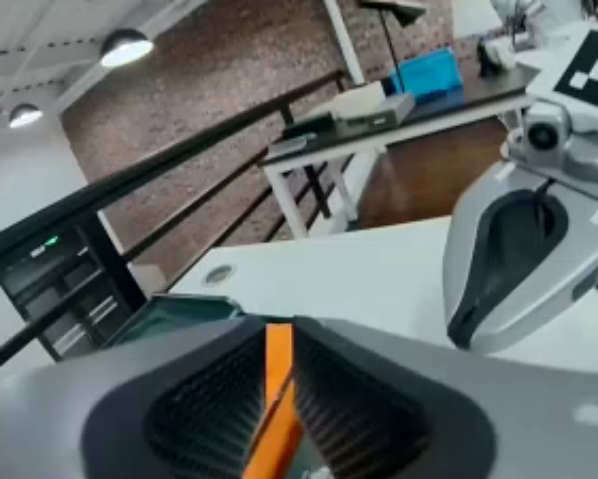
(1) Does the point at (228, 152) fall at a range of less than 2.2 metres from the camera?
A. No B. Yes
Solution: A
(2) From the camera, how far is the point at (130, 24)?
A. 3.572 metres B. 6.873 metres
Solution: A
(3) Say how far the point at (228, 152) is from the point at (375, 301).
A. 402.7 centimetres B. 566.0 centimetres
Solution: A
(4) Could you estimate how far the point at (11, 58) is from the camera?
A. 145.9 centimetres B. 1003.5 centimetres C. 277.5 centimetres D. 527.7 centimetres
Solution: C
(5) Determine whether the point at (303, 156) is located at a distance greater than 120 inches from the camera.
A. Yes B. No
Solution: B
